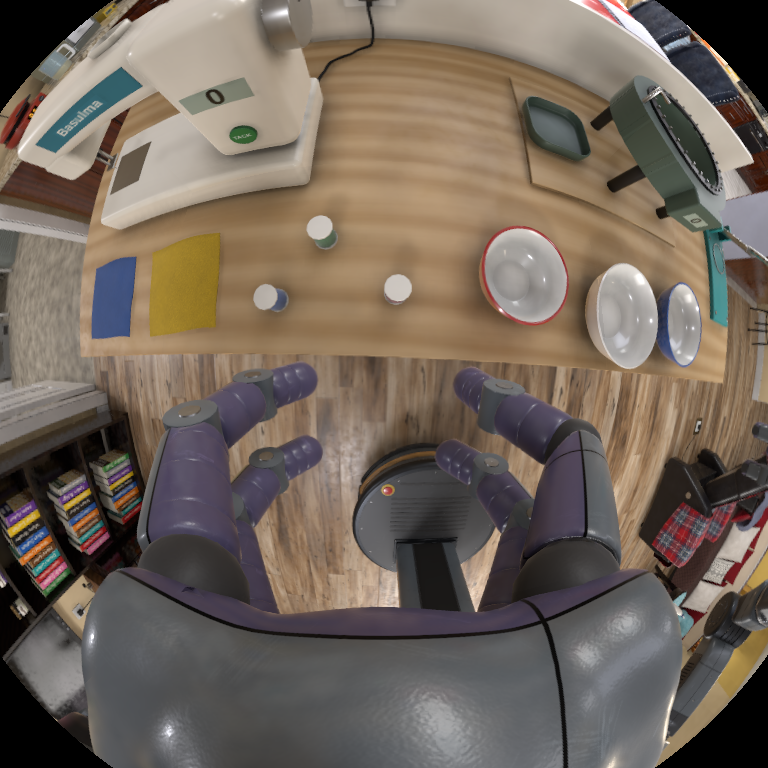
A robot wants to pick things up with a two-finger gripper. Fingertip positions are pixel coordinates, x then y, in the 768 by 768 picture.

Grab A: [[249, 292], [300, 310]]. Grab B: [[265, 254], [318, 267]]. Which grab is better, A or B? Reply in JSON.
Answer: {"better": "A", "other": "misses"}

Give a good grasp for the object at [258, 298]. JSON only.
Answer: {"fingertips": [[269, 319], [280, 280]]}

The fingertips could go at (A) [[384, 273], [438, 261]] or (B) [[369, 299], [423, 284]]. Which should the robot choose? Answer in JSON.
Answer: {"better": "B", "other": "slips"}

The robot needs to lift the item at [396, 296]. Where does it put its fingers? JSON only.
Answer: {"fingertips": [[376, 283], [416, 299]]}

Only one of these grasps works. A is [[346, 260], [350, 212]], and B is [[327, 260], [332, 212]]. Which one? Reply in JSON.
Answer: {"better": "B", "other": "slips"}

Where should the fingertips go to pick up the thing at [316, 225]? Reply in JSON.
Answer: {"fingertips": [[306, 246], [342, 225]]}

